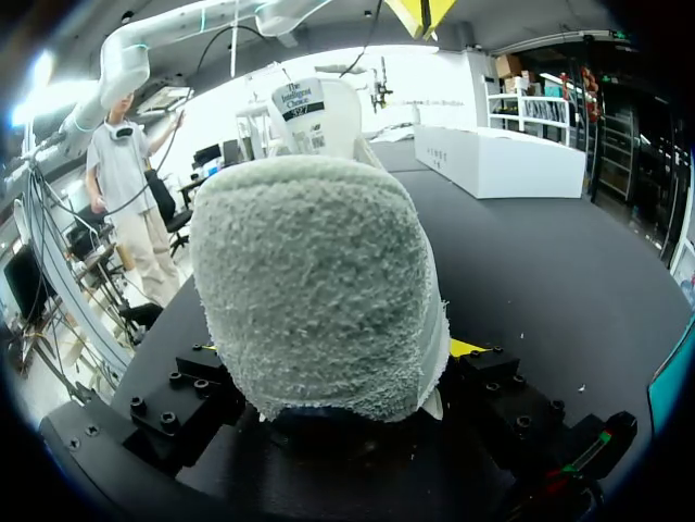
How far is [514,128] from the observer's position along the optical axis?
2.939 meters

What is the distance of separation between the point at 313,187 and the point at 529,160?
391 millimetres

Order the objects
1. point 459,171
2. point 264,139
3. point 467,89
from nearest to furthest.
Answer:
1. point 459,171
2. point 264,139
3. point 467,89

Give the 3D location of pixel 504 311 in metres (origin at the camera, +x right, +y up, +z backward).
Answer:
(0.110, -0.039, -0.133)

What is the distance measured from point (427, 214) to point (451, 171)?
0.178 m

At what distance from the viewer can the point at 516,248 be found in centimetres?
19.0

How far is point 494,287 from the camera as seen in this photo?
154 mm

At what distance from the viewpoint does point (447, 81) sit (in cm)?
299.4

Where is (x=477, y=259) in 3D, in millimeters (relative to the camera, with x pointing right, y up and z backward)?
(117, -3, -188)

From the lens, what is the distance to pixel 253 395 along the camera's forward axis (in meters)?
0.057

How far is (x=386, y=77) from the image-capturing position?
1224 mm

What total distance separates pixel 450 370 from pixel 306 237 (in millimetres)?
76

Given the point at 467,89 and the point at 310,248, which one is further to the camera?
the point at 467,89

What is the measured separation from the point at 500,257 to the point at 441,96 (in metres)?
4.334

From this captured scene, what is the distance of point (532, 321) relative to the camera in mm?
118

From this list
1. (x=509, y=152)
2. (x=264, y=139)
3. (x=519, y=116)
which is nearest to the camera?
(x=509, y=152)

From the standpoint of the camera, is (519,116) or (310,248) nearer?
(310,248)

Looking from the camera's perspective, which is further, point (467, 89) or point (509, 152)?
point (467, 89)

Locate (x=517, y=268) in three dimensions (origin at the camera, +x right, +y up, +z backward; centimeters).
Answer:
(15.1, -1.0, -16.6)

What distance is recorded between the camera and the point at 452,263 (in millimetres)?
190

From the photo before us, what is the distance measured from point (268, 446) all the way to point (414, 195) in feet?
1.181

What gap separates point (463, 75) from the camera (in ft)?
9.615

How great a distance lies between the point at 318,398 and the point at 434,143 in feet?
1.709
